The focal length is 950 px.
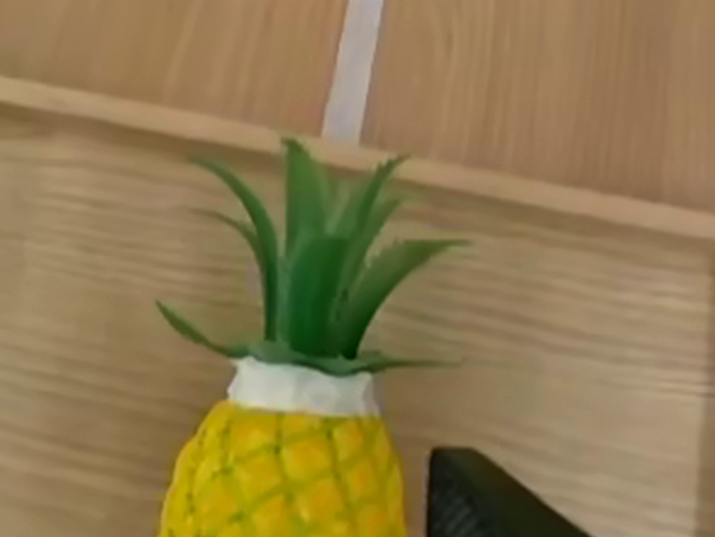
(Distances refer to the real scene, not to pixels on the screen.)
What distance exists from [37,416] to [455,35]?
180mm

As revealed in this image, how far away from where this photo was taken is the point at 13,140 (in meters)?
0.286

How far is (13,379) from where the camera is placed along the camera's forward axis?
26.6cm

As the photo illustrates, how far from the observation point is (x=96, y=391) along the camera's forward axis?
26.7 cm

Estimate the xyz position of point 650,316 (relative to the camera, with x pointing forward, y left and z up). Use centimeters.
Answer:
(28.6, -8.5, -1.4)

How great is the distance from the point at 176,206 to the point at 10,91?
6.1 cm

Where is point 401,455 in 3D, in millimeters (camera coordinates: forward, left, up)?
(269, -12, -52)

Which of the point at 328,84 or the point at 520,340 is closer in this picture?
the point at 520,340

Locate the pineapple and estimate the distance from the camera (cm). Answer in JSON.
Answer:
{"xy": [289, 526], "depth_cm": 20.7}

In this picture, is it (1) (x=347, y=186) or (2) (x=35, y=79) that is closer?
(1) (x=347, y=186)

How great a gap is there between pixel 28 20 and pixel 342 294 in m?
0.161

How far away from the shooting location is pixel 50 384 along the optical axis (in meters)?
0.267

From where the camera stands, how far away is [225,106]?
30.4 centimetres

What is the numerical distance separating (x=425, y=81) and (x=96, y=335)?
5.25 inches

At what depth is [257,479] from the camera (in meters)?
0.211

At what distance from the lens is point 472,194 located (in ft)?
0.909

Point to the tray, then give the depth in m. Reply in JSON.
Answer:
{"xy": [582, 367], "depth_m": 0.280}

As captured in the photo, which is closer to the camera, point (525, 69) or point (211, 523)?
point (211, 523)

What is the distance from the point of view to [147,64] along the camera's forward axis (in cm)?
30.6
